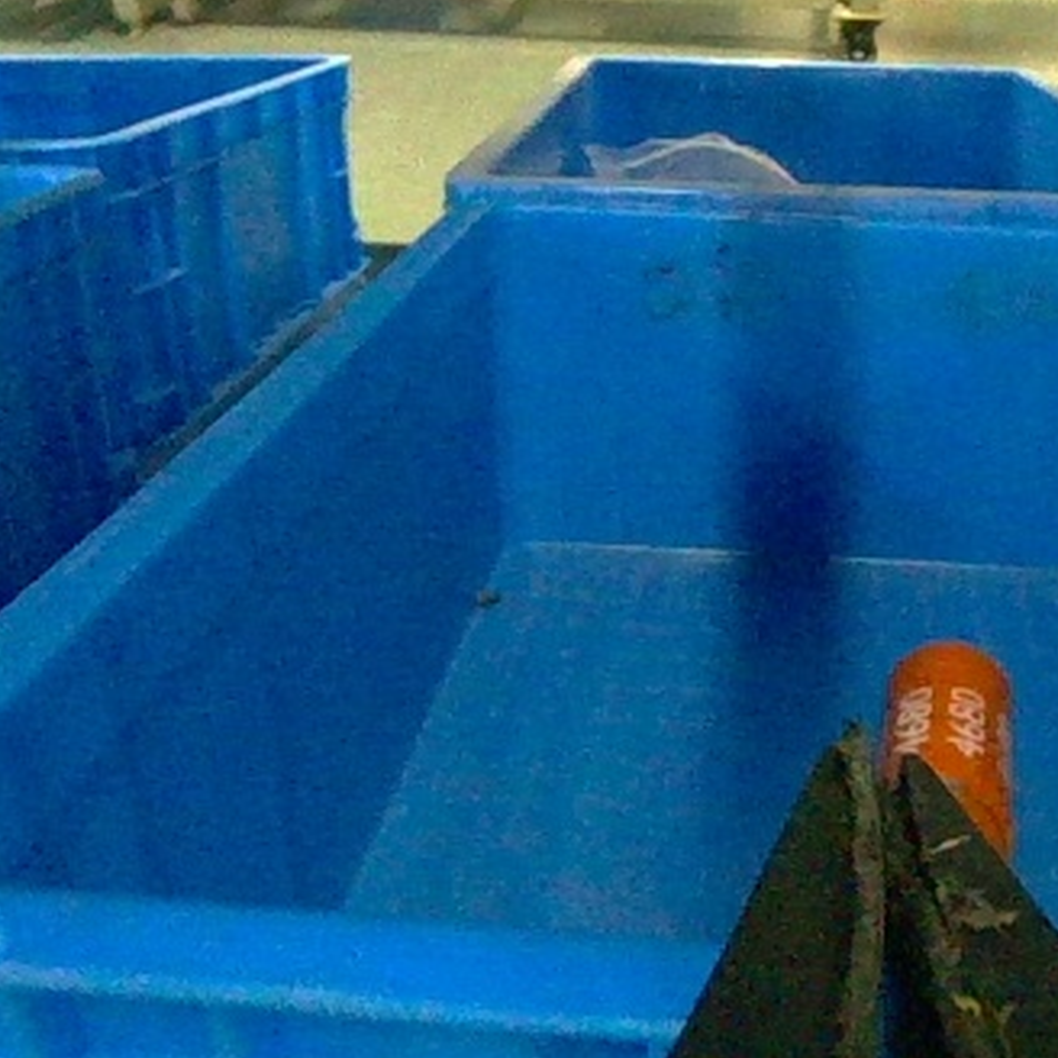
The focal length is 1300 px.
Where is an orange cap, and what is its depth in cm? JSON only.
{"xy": [953, 724], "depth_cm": 40.4}
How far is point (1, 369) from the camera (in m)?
0.489
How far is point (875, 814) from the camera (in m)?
0.090
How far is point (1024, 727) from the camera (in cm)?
47.4
